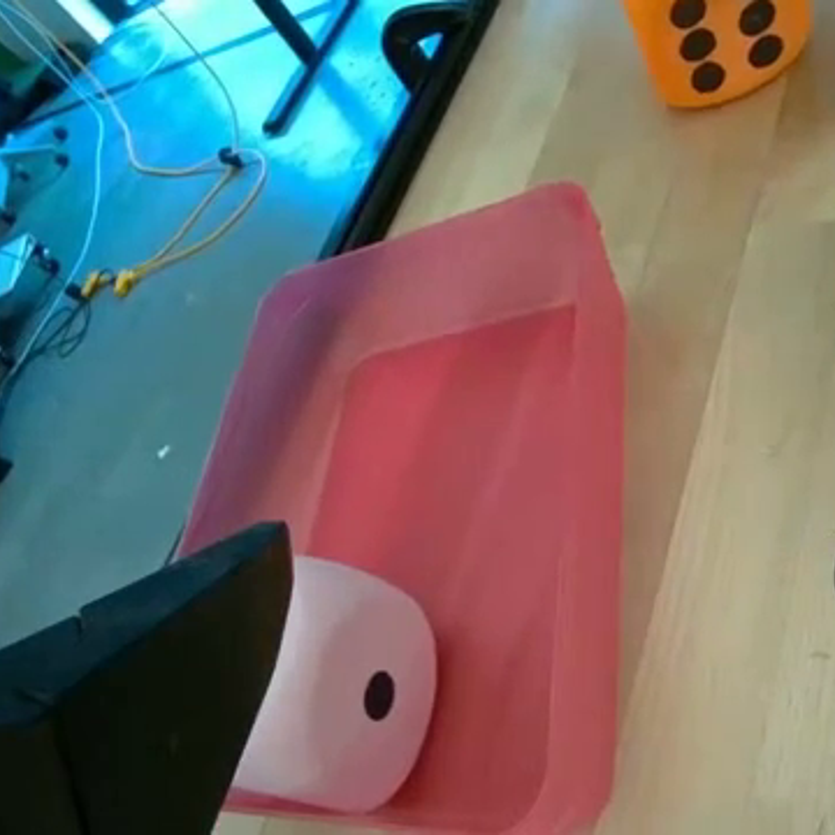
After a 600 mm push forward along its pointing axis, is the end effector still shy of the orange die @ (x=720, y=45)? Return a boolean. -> False
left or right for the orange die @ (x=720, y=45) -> right
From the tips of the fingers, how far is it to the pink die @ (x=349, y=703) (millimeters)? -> 177
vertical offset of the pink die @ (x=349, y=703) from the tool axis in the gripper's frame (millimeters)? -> 124 down
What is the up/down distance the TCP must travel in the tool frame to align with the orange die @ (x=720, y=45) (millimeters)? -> 107 up
